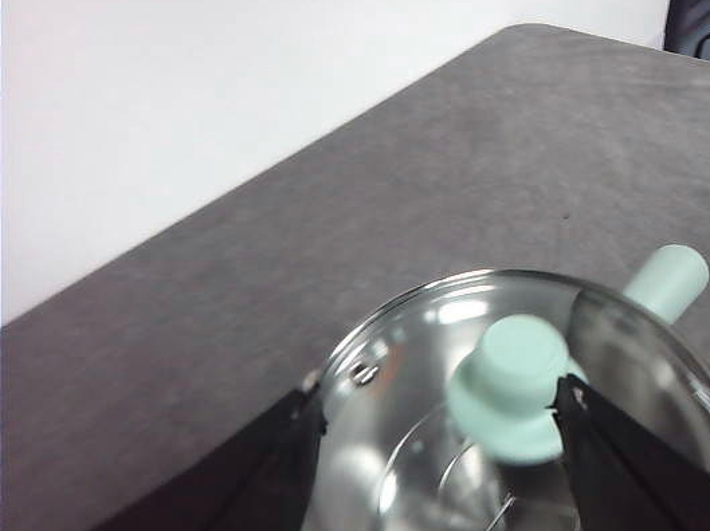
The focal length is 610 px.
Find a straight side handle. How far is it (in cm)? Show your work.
Location: (667, 283)
Edges: (646, 260), (694, 301)
Span in the image = √((694 - 646)² + (301 - 260)²) = 63 px
Physical span ≈ 3.2 cm
Depth = focal length × physical span / span in the image = 610 × 3.2 / 63 = 31.0 cm
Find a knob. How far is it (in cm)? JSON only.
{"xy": [517, 384], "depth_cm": 19.4}
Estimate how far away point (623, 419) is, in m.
0.099
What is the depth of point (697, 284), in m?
0.321
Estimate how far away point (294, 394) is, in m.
0.110
